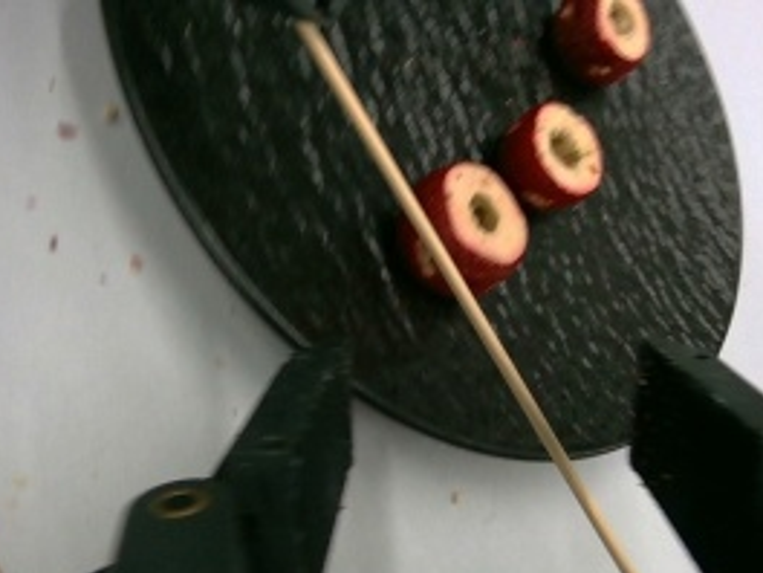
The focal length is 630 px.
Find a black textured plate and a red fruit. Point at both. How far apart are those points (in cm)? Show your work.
Black textured plate: pixel (628, 276), depth ≈ 19.7 cm
Red fruit: pixel (591, 36), depth ≈ 19.3 cm
Difference across the image ≈ 7.5 cm
Depth difference = 19.7 - 19.3 = 0.4 cm
Straight-line distance = √(difference across the image² + depth difference²) = √(7.5² + 0.4²) = 7.5 cm
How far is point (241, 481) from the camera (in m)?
0.066
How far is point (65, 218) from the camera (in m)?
0.123
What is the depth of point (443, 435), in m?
0.134
